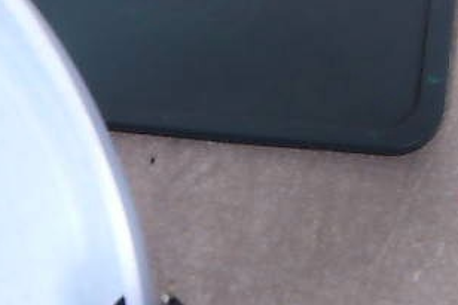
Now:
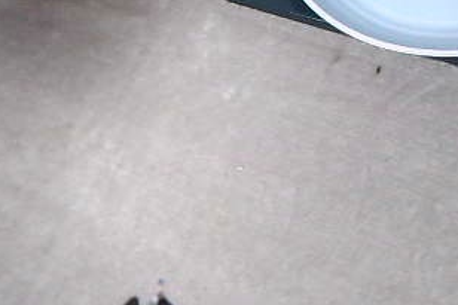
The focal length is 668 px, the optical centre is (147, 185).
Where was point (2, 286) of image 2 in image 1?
out of view
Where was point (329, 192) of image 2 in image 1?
hidden
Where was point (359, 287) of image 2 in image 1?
out of view
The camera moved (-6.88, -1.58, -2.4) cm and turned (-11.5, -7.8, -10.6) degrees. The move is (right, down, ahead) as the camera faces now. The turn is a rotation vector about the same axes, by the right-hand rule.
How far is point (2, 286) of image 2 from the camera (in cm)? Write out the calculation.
Same point in image 1: out of view, so can't triangulate
Depth ≈ 42.6 cm
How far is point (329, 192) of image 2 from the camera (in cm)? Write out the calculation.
Same point in image 1: hidden, so can't triangulate
Depth ≈ 37.1 cm
